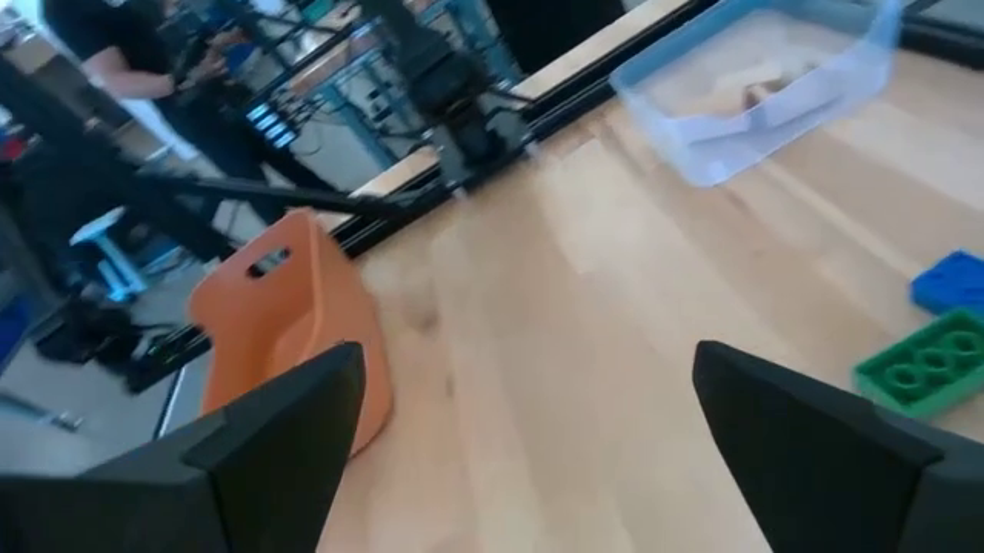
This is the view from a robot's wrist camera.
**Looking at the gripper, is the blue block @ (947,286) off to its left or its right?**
right

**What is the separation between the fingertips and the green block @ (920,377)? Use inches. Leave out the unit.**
9.9

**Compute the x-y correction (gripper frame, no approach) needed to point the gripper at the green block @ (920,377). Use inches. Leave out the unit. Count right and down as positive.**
(8.2, 3.2)

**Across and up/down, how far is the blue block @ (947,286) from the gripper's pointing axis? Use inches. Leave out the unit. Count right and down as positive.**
(9.3, 1.8)

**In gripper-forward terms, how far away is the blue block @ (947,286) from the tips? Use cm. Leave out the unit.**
15.1

